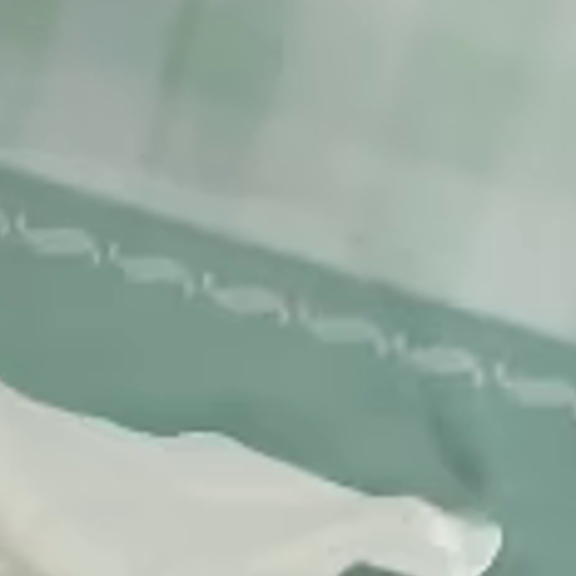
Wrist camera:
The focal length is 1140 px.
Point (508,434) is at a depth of 41.5 centimetres.
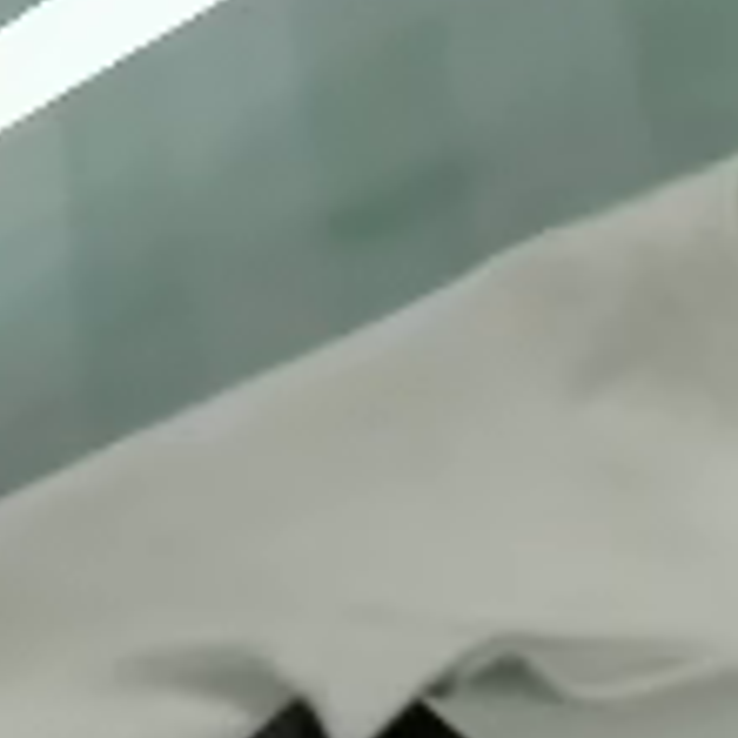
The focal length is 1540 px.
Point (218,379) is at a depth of 34.6 centimetres.
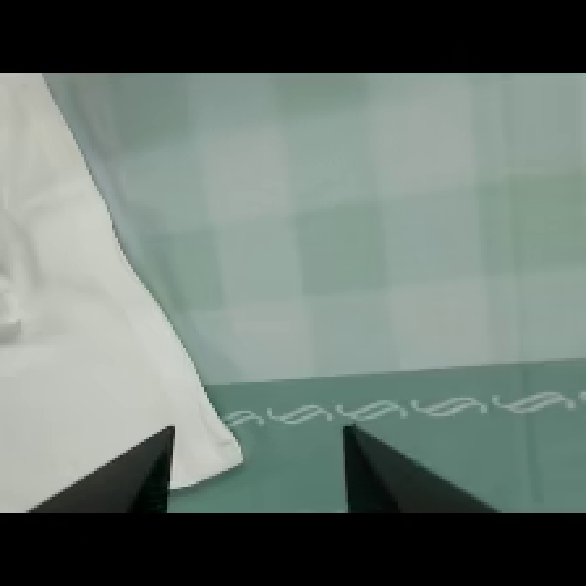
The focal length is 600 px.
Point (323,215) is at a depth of 27.2 centimetres.
